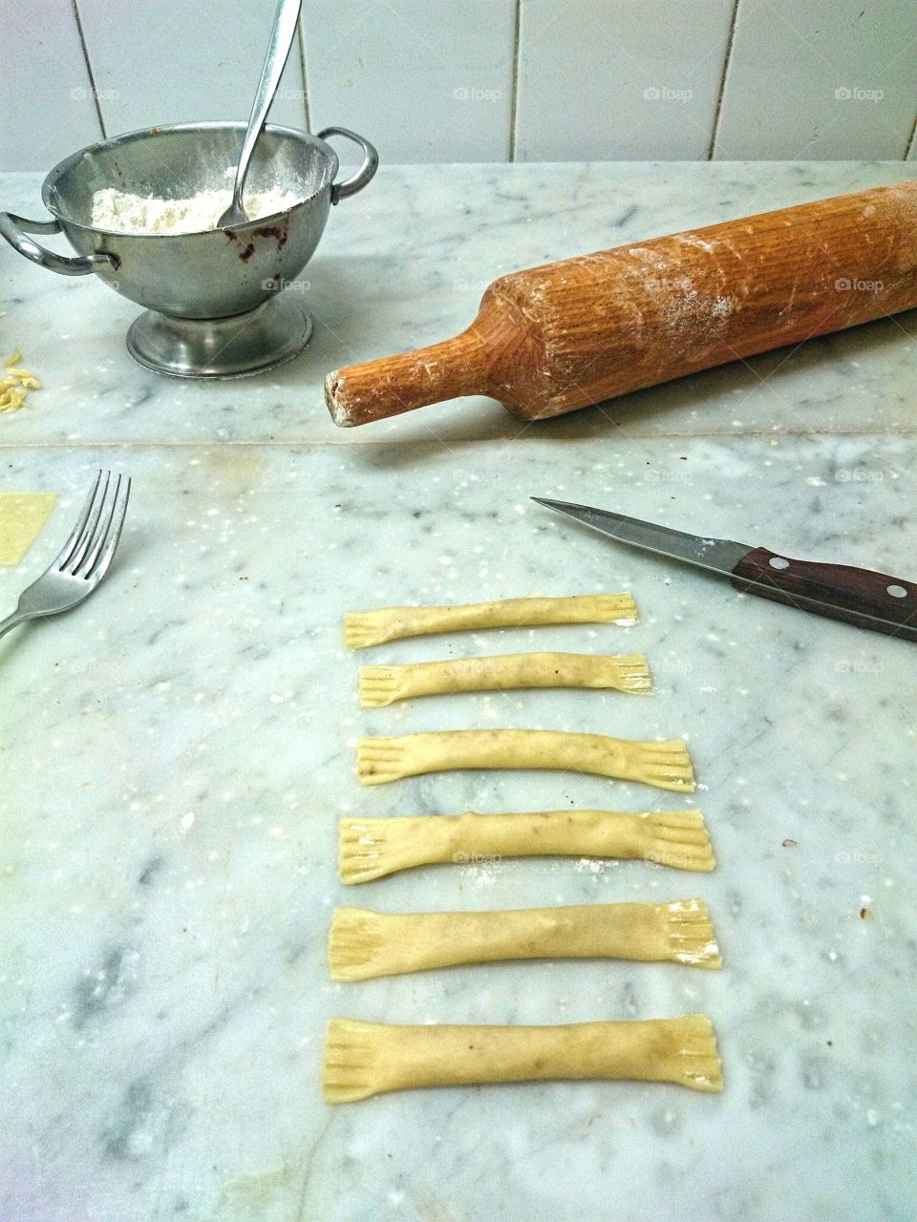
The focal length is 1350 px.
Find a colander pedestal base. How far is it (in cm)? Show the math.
Pixel: (223, 341)
Endpoints: (127, 348), (310, 331)
Size in pixels = sqrt((310 - 127)**2 + (348 - 331)**2) = 184 px
True size ~ 7.9 cm
Depth = focal length * true size / size in pixels = 1350 * 7.9 / 184 = 58.0 cm
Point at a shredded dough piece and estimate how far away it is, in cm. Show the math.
Pixel: (516, 1055)
Endpoints: (326, 1059), (714, 1051)
Size in pixels = sqrt((714 - 326)**2 + (1059 - 1051)**2) = 388 px
True size ~ 10.8 cm
Depth = focal length * true size / size in pixels = 1350 * 10.8 / 388 = 37.6 cm
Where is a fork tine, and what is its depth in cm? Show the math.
Pixel: (88, 531)
Endpoints: (71, 572), (110, 472)
Size in pixels = sqrt((110 - 71)**2 + (572 - 472)**2) = 107 px
True size ~ 3.9 cm
Depth = focal length * true size / size in pixels = 1350 * 3.9 / 107 = 49.2 cm
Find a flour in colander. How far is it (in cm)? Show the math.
Pixel: (180, 210)
Endpoints: (95, 215), (300, 199)
Size in pixels = sqrt((300 - 95)**2 + (215 - 199)**2) = 206 px
True size ~ 8.8 cm
Depth = focal length * true size / size in pixels = 1350 * 8.8 / 206 = 57.7 cm
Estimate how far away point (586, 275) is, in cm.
53.1
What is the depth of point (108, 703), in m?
0.45
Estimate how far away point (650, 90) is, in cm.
70.8
